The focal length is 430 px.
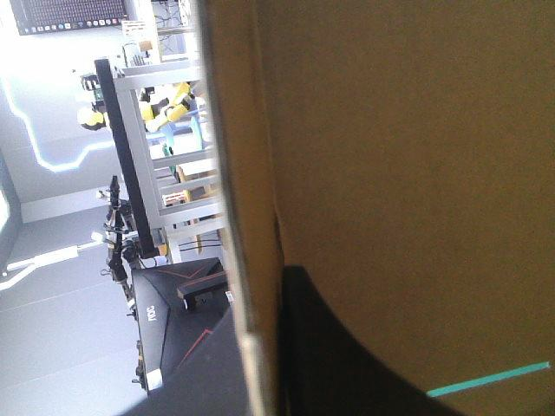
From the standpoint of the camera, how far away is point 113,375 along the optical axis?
2362 millimetres

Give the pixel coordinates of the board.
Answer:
[408,172]

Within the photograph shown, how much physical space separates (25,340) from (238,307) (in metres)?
3.06

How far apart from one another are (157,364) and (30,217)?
10.195ft

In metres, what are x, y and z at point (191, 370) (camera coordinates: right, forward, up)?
(-0.014, 0.071, -0.030)

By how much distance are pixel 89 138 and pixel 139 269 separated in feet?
9.05

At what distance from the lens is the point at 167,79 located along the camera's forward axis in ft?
4.91

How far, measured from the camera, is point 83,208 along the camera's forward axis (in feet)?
12.74

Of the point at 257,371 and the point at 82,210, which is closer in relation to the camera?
the point at 257,371

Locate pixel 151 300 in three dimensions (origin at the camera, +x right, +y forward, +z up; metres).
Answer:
(-0.407, 1.429, -0.378)

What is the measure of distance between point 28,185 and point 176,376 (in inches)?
170.47

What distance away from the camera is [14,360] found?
249.6 cm

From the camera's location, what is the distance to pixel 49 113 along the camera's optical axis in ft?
12.58

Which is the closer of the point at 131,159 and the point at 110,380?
the point at 131,159

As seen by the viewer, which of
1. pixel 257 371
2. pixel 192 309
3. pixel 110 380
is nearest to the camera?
pixel 257 371

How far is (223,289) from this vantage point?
1.43 meters

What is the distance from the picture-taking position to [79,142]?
390.7 centimetres

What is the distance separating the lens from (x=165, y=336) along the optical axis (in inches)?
51.52
